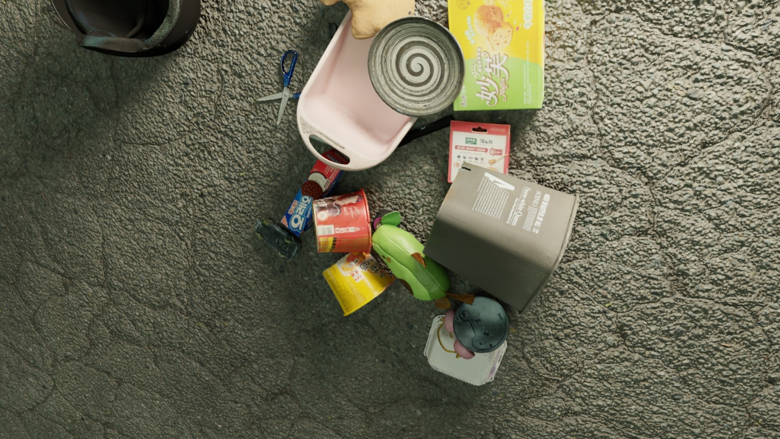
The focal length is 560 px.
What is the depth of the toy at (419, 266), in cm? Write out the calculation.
Opposite edges: (384, 210), (468, 304)
Actual span ~ 25.8 cm
Apparent span = sqrt((468 - 384)**2 + (304 - 210)**2) = 126 px
Distance = focal length * actual span / apparent span = 560 * 25.8 / 126 = 114.7 cm
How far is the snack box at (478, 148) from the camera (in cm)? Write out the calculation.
Opposite edges: (448, 151), (509, 151)
Actual span ~ 11.7 cm
Apparent span = 509 - 448 = 61 px
Distance = focal length * actual span / apparent span = 560 * 11.7 / 61 = 107.4 cm
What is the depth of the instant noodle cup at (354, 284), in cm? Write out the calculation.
Opposite edges: (343, 314), (394, 277)
Actual span ~ 13.9 cm
Apparent span = sqrt((394 - 343)**2 + (314 - 277)**2) = 63 px
Distance = focal length * actual span / apparent span = 560 * 13.9 / 63 = 123.6 cm
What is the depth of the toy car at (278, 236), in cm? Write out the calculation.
Opposite edges: (259, 220), (297, 253)
Actual span ~ 11.7 cm
Apparent span = sqrt((297 - 259)**2 + (253 - 220)**2) = 50 px
Distance = focal length * actual span / apparent span = 560 * 11.7 / 50 = 131.0 cm
